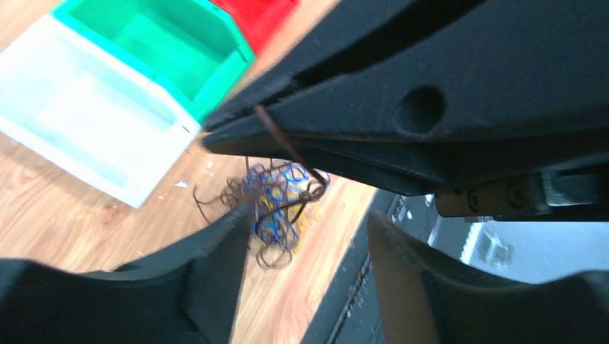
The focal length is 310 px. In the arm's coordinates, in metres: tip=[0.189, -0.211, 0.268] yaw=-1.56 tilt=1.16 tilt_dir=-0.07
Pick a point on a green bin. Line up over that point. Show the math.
Green bin: at (176, 39)
Going straight down, the gripper lands at: (308, 213)
Offset right in the image ≈ -0.147 m
Offset up in the image ≈ 0.273 m
Image right, in the arm's axes = (cos(yaw), sin(yaw)) = (cos(-1.56), sin(-1.56)) = (0.011, -1.000)
Image up, in the arm's axes = (-sin(yaw), cos(yaw)) = (1.000, 0.011)
Move = offset right * image right + offset up * image up = -0.147 * (0.011, -1.000) + 0.273 * (1.000, 0.011) = (0.271, 0.150) m
New position = tip + move = (0.189, -0.211) + (0.271, 0.150) = (0.460, -0.061) m
Length of the move = sqrt(0.271^2 + 0.150^2) = 0.310 m
Lined up before moving (within 0.02 m)? 0.310 >= 0.02, so no
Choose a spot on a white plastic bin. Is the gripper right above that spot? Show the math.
White plastic bin: at (87, 112)
Going straight down, the gripper lands at: (308, 213)
Offset right in the image ≈ -0.235 m
Offset up in the image ≈ 0.151 m
Image right, in the arm's axes = (cos(yaw), sin(yaw)) = (cos(-1.56), sin(-1.56)) = (0.011, -1.000)
Image up, in the arm's axes = (-sin(yaw), cos(yaw)) = (1.000, 0.011)
Move = offset right * image right + offset up * image up = -0.235 * (0.011, -1.000) + 0.151 * (1.000, 0.011) = (0.148, 0.237) m
New position = tip + move = (0.189, -0.211) + (0.148, 0.237) = (0.337, 0.026) m
Length of the move = sqrt(0.148^2 + 0.237^2) = 0.279 m
Lined up (within 0.02 m)? 0.279 >= 0.02, so no
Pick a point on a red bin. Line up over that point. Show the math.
Red bin: at (258, 23)
Going straight down, the gripper lands at: (308, 213)
Offset right in the image ≈ -0.036 m
Offset up in the image ≈ 0.281 m
Image right, in the arm's axes = (cos(yaw), sin(yaw)) = (cos(-1.56), sin(-1.56)) = (0.011, -1.000)
Image up, in the arm's axes = (-sin(yaw), cos(yaw)) = (1.000, 0.011)
Move = offset right * image right + offset up * image up = -0.036 * (0.011, -1.000) + 0.281 * (1.000, 0.011) = (0.281, 0.039) m
New position = tip + move = (0.189, -0.211) + (0.281, 0.039) = (0.470, -0.172) m
Length of the move = sqrt(0.281^2 + 0.039^2) = 0.284 m
Lined up before moving (within 0.02 m)? 0.284 >= 0.02, so no
